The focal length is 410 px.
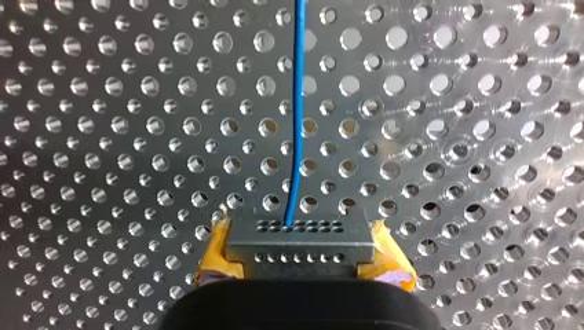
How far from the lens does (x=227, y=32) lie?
0.638 ft

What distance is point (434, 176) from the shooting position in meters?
0.199

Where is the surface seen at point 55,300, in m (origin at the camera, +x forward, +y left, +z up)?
(0.267, 0.153, -0.080)

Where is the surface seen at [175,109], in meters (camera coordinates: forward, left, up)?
(0.213, 0.061, 0.035)

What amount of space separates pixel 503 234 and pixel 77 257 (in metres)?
0.239

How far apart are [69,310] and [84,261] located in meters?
0.041

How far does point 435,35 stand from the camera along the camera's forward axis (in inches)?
7.05

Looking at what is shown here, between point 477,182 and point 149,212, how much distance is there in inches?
6.81

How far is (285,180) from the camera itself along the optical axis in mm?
213

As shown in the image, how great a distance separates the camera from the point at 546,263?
202 mm

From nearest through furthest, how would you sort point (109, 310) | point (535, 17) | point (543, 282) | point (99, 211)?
point (535, 17) → point (543, 282) → point (99, 211) → point (109, 310)

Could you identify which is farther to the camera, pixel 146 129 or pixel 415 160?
pixel 146 129

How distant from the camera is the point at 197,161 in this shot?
22.2cm

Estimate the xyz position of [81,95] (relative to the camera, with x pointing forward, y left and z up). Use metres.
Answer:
(0.218, 0.111, 0.043)

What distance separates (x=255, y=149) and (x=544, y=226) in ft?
0.472

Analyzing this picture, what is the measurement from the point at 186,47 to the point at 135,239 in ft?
0.375

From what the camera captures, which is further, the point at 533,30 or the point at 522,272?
the point at 522,272

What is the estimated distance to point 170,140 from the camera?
0.218 m

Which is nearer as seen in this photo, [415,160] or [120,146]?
[415,160]

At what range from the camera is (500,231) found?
0.202 meters

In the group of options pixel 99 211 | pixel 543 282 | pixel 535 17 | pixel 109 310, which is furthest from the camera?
pixel 109 310

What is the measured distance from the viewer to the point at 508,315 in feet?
0.703

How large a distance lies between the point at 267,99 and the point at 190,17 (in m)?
0.052
